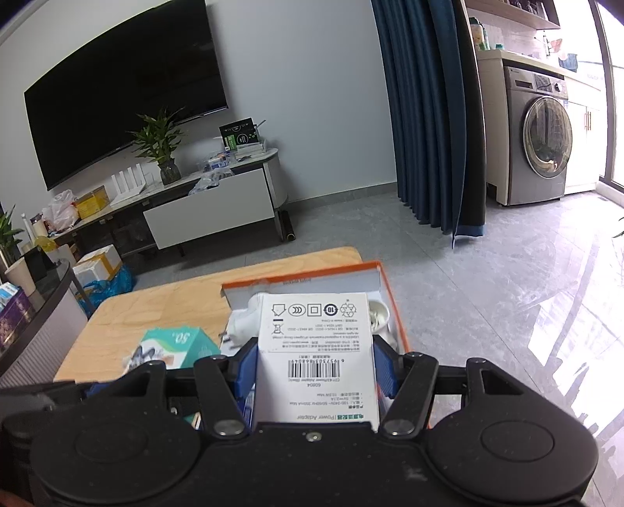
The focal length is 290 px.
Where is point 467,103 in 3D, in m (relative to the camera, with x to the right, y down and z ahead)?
(0.553, -0.614, 0.816)

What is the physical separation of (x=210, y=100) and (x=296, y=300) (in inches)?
62.15

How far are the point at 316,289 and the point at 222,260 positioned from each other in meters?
1.140

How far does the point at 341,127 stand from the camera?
4.999 ft

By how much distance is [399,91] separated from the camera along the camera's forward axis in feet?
4.006

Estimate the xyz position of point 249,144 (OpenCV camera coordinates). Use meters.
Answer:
(-0.350, -0.695, 1.430)

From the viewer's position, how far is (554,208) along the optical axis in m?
1.300

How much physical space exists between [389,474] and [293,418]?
0.073 meters

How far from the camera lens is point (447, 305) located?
88.5 centimetres

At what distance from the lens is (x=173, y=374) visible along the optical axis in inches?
3.42

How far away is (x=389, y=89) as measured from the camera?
127.6cm

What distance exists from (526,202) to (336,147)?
118.8cm

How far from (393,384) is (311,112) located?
1658 mm

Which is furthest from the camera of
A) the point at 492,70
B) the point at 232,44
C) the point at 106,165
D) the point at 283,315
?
the point at 106,165

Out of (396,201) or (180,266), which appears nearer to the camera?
(180,266)

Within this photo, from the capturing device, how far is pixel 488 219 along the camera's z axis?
51.53 inches

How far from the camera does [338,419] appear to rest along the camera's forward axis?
0.107 metres

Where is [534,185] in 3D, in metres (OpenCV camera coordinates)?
(1.285, -0.512, 1.282)

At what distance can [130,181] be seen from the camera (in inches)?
56.18

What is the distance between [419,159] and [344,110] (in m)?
0.575

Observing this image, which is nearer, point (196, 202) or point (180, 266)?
point (196, 202)

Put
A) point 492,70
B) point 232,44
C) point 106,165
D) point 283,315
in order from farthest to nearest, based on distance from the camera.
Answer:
point 106,165 > point 232,44 > point 492,70 > point 283,315

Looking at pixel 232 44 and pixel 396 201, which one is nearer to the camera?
pixel 232 44
